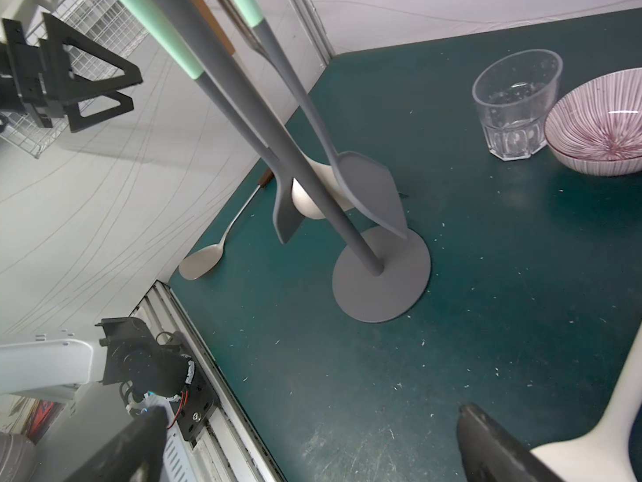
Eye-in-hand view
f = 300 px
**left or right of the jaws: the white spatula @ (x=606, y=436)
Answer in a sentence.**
The side of the gripper that the white spatula @ (x=606, y=436) is on is the right.

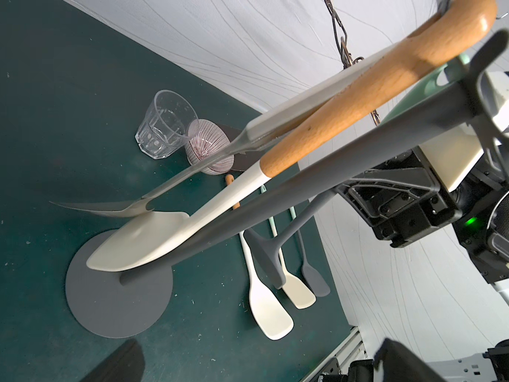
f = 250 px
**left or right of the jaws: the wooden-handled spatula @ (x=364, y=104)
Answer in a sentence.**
The side of the gripper that the wooden-handled spatula @ (x=364, y=104) is on is the right.

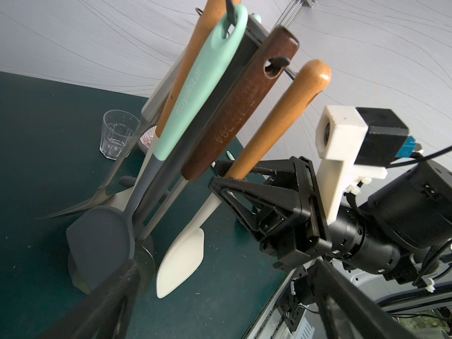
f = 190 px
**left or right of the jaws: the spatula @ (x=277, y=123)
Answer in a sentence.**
The side of the gripper that the spatula @ (x=277, y=123) is on is the right.

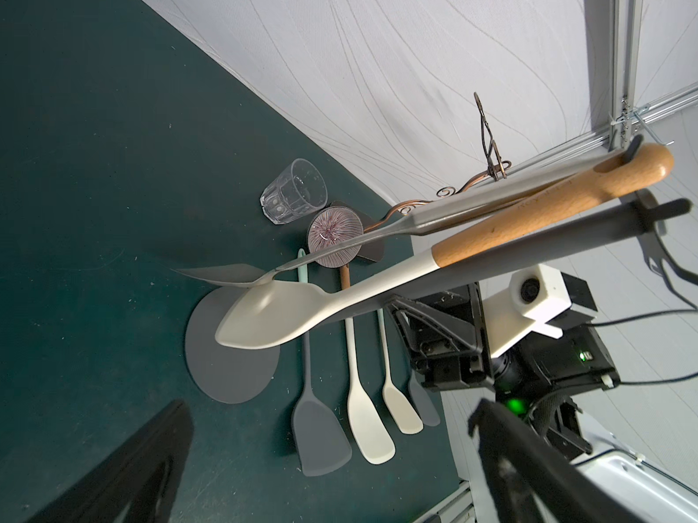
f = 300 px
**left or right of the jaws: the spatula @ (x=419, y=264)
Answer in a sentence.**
The side of the gripper that the spatula @ (x=419, y=264) is on is the right.

